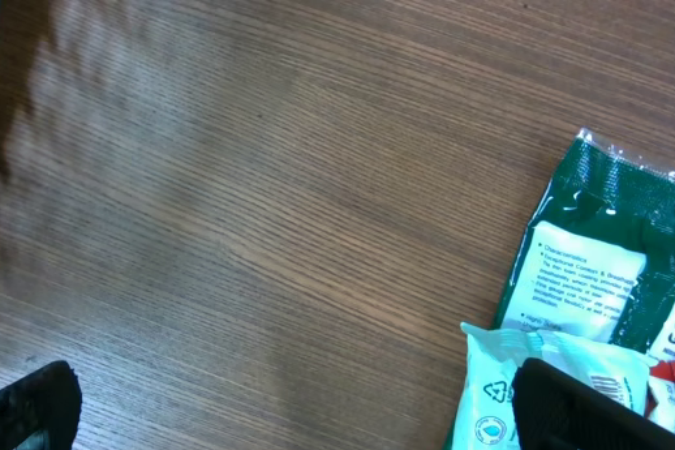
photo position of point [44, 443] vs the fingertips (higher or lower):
Lower.
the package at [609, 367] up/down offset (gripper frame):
0.061 metres down.
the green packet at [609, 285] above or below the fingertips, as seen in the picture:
Above.
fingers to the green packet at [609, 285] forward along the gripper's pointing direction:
0.098 metres.
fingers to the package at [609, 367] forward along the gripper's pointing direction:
0.070 metres.
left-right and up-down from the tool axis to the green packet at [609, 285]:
0.148 metres to the right, then 0.036 metres down.
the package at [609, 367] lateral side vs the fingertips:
Right.
